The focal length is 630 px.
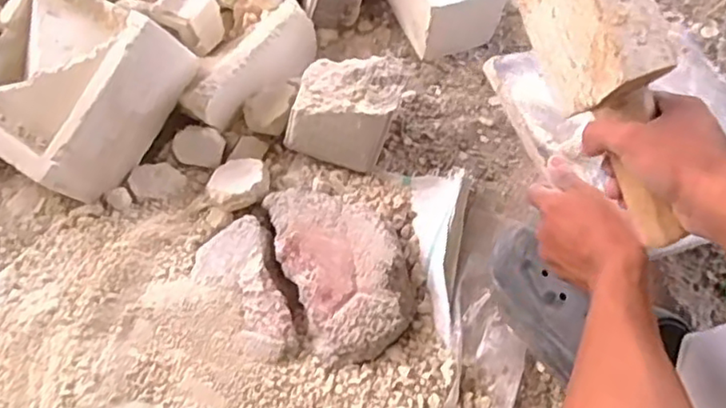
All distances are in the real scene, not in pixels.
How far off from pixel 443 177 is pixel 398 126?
8.3 centimetres

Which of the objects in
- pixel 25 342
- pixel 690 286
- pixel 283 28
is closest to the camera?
pixel 25 342

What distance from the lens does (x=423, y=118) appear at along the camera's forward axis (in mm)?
744

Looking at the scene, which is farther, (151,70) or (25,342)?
(151,70)

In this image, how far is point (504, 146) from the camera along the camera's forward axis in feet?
2.389

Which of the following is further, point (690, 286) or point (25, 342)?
point (690, 286)

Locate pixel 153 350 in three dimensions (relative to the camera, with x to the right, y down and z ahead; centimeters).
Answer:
(-19.3, 13.5, 58.0)

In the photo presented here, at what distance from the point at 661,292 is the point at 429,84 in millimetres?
347

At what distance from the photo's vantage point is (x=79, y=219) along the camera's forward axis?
0.662 m

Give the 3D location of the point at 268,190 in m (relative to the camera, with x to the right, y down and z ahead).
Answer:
(-0.101, -0.015, 0.669)

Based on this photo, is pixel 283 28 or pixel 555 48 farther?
pixel 283 28

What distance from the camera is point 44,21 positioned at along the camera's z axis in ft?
2.233

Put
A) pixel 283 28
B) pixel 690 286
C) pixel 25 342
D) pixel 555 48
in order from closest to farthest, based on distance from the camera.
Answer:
pixel 555 48, pixel 25 342, pixel 690 286, pixel 283 28

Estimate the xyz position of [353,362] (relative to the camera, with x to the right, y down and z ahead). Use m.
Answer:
(-0.009, 0.149, 0.596)

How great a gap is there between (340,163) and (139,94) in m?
0.224

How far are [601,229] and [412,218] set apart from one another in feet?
0.757

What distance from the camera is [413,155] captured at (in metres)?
0.721

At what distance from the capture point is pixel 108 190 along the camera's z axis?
2.210 feet

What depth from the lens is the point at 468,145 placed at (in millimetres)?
731

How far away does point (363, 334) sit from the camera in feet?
1.929

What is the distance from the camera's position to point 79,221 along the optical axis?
2.168 feet

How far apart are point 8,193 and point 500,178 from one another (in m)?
0.546

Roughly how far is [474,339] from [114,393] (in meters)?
0.338
